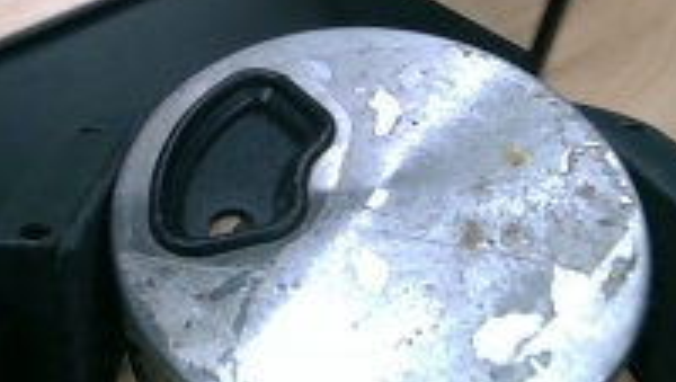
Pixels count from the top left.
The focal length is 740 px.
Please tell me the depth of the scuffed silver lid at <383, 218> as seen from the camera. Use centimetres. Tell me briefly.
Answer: About 7.9 cm.
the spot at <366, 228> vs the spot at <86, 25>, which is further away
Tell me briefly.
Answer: The spot at <86, 25>, I'd say.
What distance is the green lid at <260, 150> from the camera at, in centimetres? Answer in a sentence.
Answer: This image doesn't seem to have a green lid in it.
